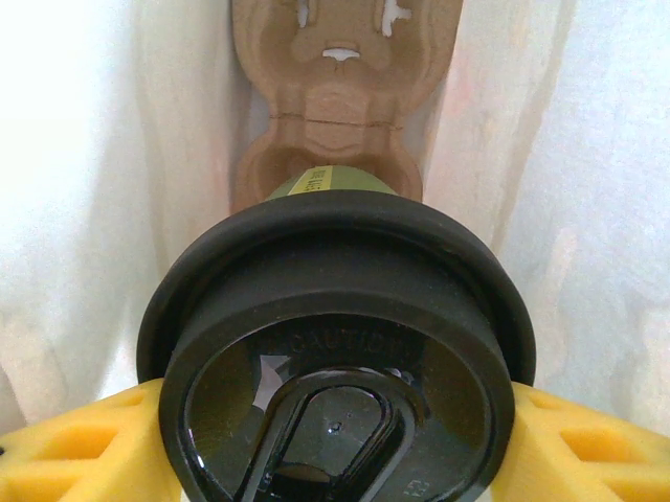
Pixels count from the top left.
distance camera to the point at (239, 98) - 219 mm
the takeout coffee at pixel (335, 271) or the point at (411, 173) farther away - the point at (411, 173)
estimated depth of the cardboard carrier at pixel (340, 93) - 216 mm
